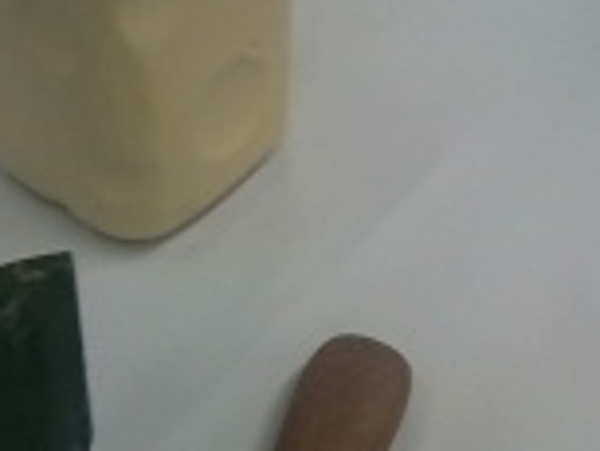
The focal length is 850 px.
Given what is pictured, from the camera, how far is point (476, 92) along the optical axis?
13.10 inches

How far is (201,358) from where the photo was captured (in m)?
0.251

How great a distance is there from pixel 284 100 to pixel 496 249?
86 millimetres

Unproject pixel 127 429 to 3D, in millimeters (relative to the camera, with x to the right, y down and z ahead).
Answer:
(-46, 56, 236)

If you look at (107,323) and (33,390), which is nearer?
(33,390)

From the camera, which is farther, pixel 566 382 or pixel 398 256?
pixel 398 256

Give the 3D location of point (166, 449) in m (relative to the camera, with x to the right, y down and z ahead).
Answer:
(-0.035, 0.060, 0.232)

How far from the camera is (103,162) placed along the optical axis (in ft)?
0.808

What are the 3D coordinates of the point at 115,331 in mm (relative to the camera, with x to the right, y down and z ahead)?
(-53, 31, 257)

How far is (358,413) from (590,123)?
0.168 metres

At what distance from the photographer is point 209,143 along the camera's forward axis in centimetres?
25.9

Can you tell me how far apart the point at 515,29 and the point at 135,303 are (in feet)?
0.664

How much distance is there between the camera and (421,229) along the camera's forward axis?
0.285 metres

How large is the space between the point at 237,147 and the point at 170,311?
56mm

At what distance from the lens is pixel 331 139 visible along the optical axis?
0.313 metres

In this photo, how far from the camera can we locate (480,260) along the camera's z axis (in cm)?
27.7

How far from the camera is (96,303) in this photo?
10.36 inches

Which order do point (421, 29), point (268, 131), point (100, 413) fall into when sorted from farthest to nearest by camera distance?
1. point (421, 29)
2. point (268, 131)
3. point (100, 413)

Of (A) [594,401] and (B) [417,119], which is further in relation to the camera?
(B) [417,119]

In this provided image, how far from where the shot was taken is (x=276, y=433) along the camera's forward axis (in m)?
0.235

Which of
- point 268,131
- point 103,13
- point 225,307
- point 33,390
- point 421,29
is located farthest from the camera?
point 421,29

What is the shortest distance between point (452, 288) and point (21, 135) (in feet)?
0.452

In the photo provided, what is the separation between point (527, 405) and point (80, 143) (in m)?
0.147
